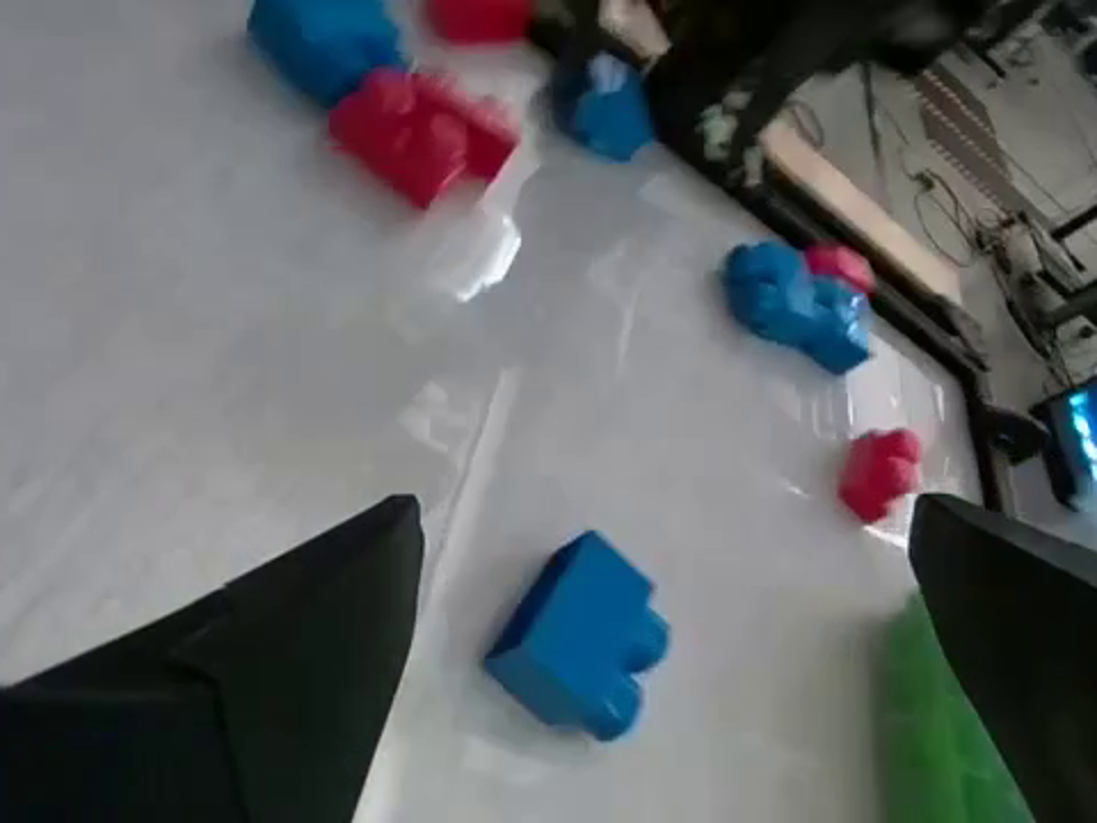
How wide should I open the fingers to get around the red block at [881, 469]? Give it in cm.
6.5 centimetres
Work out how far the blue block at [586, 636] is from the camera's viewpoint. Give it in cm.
28.4 centimetres
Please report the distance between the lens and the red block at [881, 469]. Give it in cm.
47.2 centimetres
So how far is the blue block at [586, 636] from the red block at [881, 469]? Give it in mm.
269 millimetres
